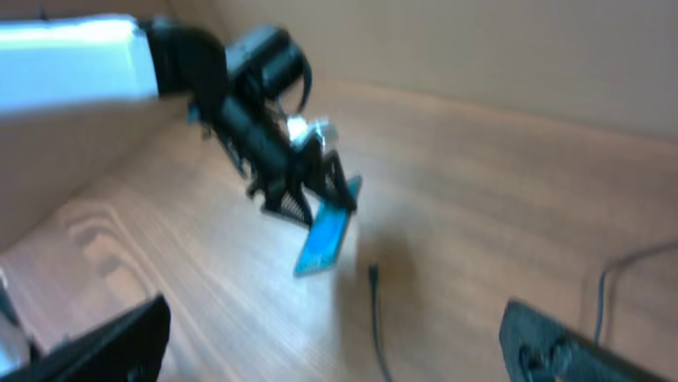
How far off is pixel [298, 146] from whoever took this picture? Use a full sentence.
From where the picture was taken, pixel [298, 146] is about 39.2 centimetres away.
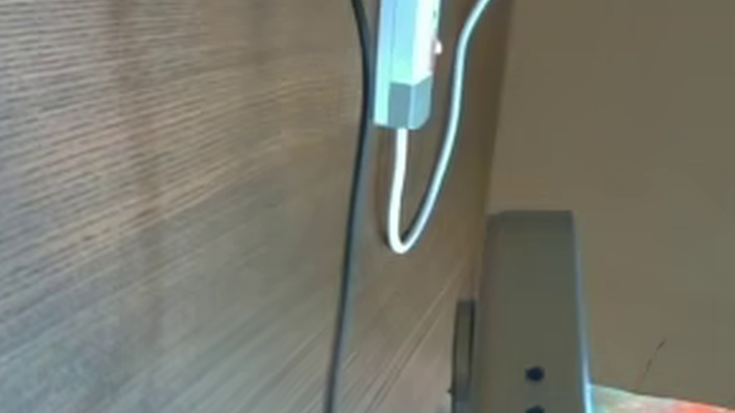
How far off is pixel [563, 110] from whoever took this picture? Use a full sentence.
From where the picture was taken, pixel [563, 110] is about 87.3 centimetres away.
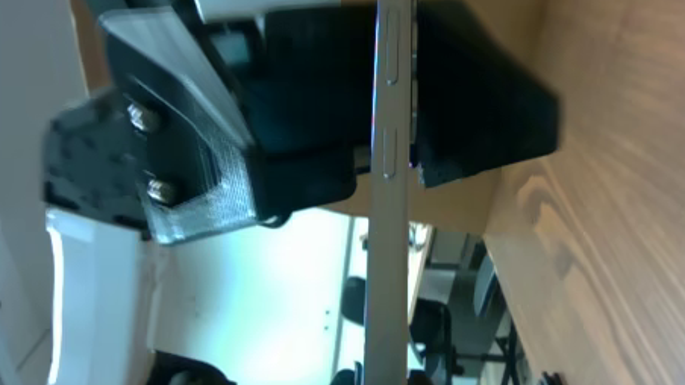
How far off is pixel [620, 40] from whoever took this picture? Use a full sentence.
From where the picture was taken, pixel [620, 40] is about 49.7 centimetres away.
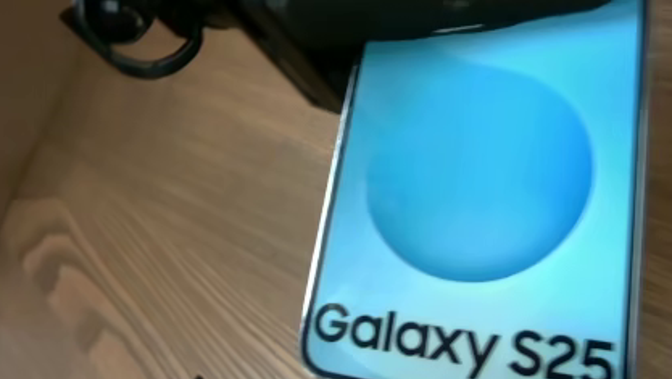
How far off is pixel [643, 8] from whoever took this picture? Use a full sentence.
From where the picture was taken, pixel [643, 8] is about 11.0 centimetres away.
